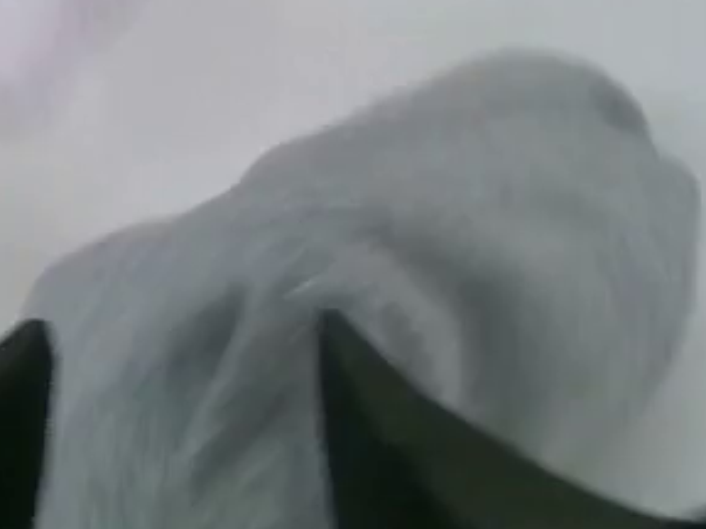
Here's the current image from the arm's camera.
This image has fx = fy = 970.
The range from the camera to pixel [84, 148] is 73.3 cm.
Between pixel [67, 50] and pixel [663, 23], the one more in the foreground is pixel [663, 23].
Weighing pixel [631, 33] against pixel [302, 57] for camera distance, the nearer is pixel [631, 33].
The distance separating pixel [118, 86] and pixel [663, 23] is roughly 41.4 cm.
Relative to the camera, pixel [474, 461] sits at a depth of 9.3 cm.
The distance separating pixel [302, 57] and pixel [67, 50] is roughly 27.5 cm.
